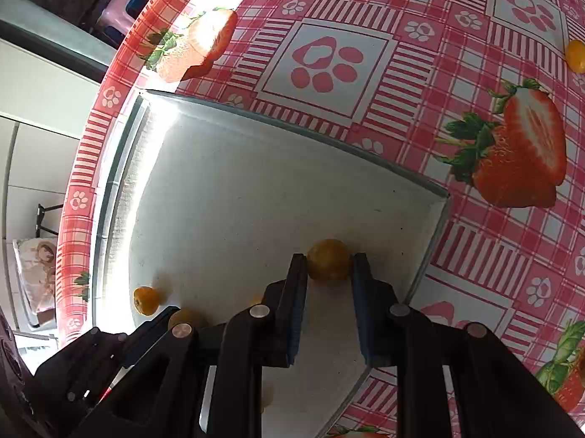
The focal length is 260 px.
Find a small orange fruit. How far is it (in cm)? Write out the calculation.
Location: (327, 260)
Edge pixels: (306, 260), (350, 260)
Size in pixels = 350 - 306 = 44 px
Actual size ≈ 2.0 cm
Depth = focal length × actual size / size in pixels = 260 × 2.0 / 44 = 11.8 cm
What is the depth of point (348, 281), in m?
0.127
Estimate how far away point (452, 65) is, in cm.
12.7
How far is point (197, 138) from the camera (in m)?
0.160
